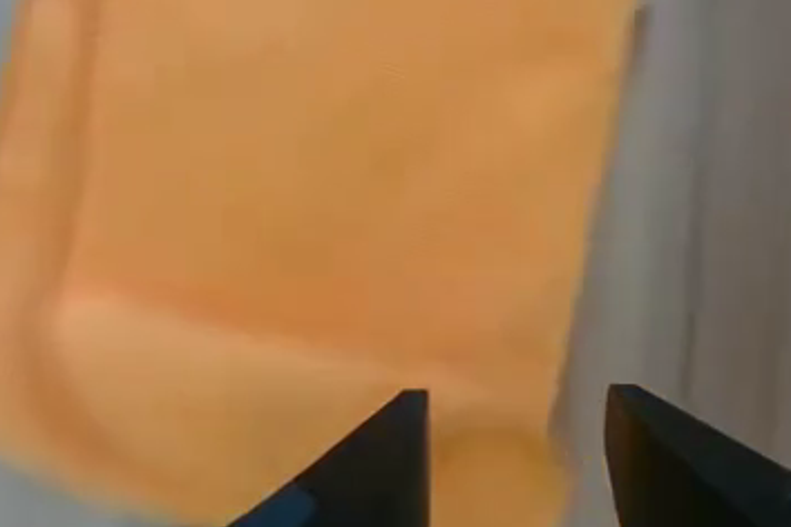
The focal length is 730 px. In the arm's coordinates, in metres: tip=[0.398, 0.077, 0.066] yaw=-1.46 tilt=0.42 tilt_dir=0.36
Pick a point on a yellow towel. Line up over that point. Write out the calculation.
Yellow towel: pixel (278, 30)
Spot straight below the gripper: (521, 386)
Offset right in the image ≈ -0.059 m
Offset up in the image ≈ 0.090 m
Image right, in the arm's axes = (cos(yaw), sin(yaw)) = (cos(-1.46), sin(-1.46)) = (0.111, -0.994)
Image up, in the arm's axes = (-sin(yaw), cos(yaw)) = (0.994, 0.111)
Move = offset right × image right + offset up × image up = -0.059 × (0.111, -0.994) + 0.090 × (0.994, 0.111) = (0.083, 0.069) m
Goal = tip + move = (0.398, 0.077) + (0.083, 0.069) = (0.481, 0.146) m
Length of the move = √(0.083² + 0.069²) = 0.108 m
Lined up before moving (within 0.02 m)? 0.108 ≥ 0.02, so no
